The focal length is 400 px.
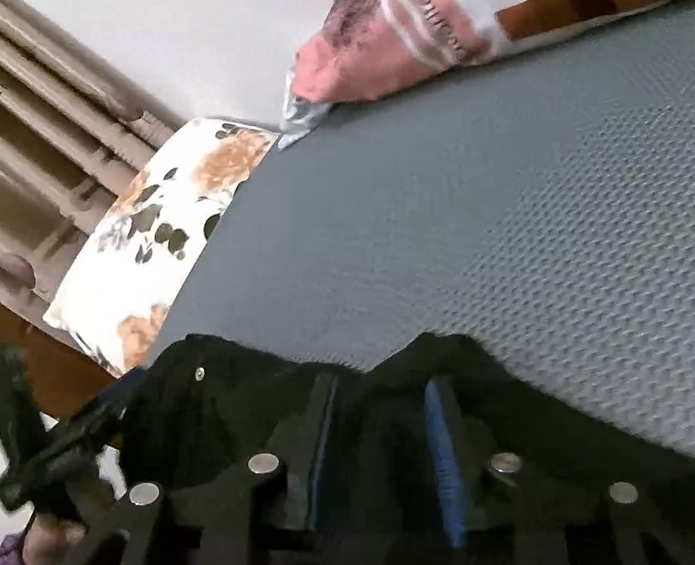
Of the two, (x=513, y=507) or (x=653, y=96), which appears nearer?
(x=513, y=507)

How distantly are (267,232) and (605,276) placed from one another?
1.270 ft

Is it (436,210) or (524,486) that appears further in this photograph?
(436,210)

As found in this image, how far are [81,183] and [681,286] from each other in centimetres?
120.7

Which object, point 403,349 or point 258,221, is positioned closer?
point 403,349

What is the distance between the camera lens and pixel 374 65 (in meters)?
0.337

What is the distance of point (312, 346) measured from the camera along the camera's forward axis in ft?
0.859

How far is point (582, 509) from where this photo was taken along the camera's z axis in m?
0.057

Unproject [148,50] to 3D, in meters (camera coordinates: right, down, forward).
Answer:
(-0.503, -0.563, 0.768)

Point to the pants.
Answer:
(252, 397)

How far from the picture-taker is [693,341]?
9.3cm

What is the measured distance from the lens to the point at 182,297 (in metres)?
0.625

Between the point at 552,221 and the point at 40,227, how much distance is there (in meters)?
1.215

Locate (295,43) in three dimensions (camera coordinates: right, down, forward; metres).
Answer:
(-0.097, -0.412, 0.598)

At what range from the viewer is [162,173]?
0.806 m

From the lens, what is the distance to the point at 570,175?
0.553 ft

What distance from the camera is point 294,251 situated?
0.370 meters

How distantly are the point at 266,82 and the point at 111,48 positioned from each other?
0.539 metres
